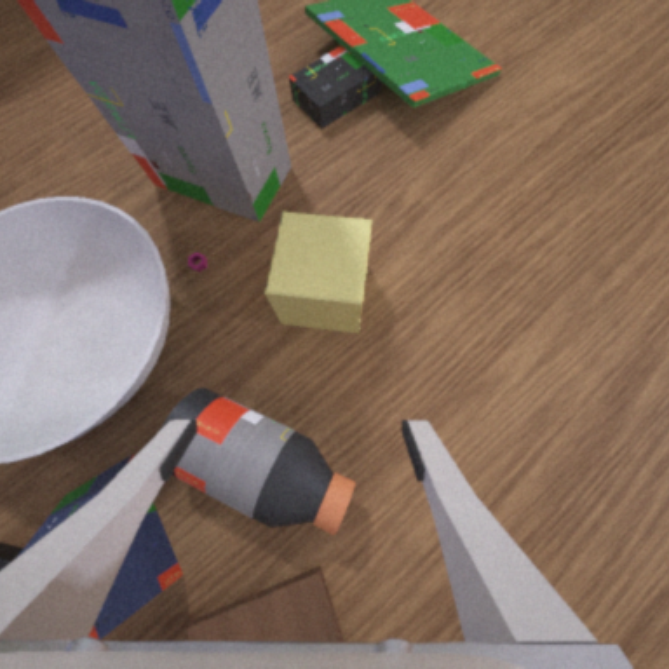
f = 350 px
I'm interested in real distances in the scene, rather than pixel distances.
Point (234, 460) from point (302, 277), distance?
11 cm
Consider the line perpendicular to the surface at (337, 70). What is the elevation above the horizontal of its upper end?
90°
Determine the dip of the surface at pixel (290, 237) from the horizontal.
0°
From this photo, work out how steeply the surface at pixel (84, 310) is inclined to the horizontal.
0°
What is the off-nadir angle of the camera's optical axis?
18°
